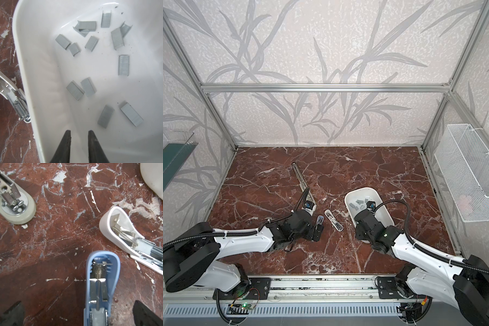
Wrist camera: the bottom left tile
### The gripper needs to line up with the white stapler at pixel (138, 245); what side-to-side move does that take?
right 6.8 centimetres

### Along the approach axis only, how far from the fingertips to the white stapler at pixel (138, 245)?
approx. 4.8 centimetres

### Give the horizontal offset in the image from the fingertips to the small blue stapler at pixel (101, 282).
right 2.2 centimetres

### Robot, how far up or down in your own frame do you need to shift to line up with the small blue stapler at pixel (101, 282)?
up 1.4 centimetres

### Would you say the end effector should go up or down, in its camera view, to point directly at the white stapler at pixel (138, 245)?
up

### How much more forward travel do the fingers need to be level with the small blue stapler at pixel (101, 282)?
approx. 1.3 centimetres

